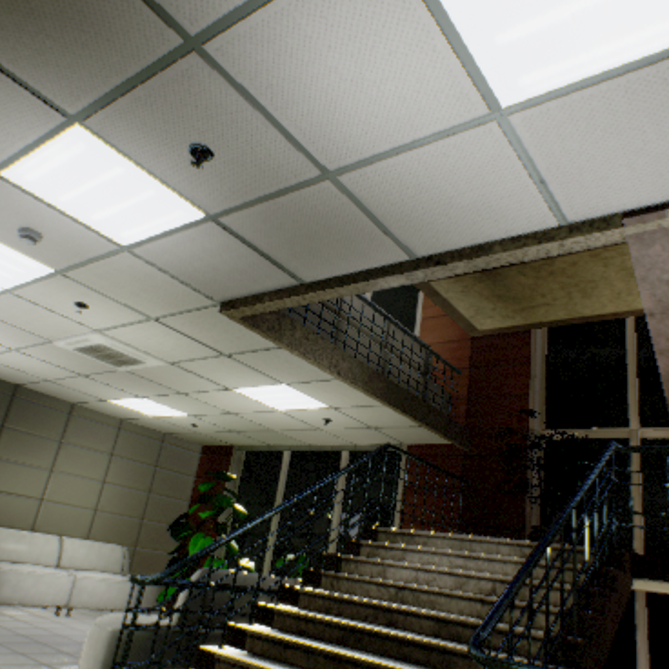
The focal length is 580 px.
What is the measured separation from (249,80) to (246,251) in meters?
1.64

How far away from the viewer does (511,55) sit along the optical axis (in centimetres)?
242

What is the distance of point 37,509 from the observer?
9.51 meters

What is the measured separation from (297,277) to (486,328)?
17.1ft

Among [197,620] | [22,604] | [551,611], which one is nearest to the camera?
[551,611]

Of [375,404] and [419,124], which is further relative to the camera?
[375,404]

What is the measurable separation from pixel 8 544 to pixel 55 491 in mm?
1100

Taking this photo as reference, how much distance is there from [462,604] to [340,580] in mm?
1231

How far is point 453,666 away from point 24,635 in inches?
215

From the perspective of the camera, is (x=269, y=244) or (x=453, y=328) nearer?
(x=269, y=244)

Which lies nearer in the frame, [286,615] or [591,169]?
[591,169]

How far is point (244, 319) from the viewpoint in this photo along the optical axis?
5.29 meters

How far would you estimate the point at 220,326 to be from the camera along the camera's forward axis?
18.8 ft

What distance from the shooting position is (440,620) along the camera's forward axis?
4388 mm

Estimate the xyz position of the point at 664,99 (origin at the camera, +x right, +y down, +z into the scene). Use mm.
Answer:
(1406, -999, 2498)

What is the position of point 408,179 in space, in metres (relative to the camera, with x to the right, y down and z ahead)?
(0.41, -0.85, 3.24)

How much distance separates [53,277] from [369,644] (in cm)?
409

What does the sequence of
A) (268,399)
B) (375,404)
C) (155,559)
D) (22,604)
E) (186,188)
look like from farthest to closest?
(155,559) > (22,604) > (268,399) > (375,404) > (186,188)

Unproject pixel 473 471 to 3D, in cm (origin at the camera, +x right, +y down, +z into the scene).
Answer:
(204, 203, 848)

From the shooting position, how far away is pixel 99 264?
4846 mm

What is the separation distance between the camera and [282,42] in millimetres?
2531

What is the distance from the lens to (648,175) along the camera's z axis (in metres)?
2.93

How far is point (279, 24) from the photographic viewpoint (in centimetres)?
245
